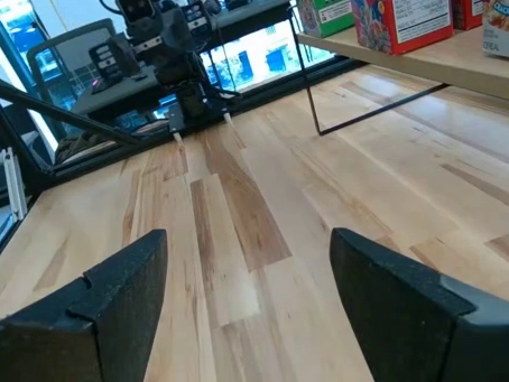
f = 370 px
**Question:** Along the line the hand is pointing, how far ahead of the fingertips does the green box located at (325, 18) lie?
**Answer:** Around 32.8 centimetres forward.

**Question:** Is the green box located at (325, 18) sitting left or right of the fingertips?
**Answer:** Right, I think.

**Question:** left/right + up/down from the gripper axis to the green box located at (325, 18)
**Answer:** Go 10.3 centimetres right and 8.2 centimetres up.

